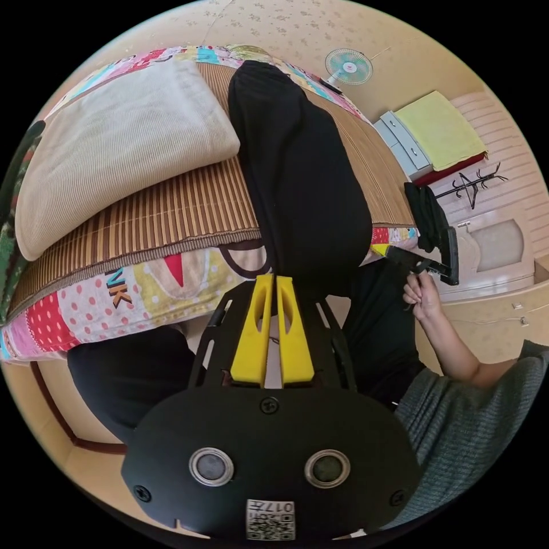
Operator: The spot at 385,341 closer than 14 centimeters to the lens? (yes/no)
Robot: no
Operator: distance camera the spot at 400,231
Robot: ~45.4 centimeters
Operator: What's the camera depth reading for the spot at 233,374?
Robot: ~6.0 centimeters
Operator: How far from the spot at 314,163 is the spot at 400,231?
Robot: ~42.4 centimeters
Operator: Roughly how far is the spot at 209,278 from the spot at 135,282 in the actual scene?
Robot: ~8.5 centimeters
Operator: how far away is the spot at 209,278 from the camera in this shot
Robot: ~17.6 centimeters
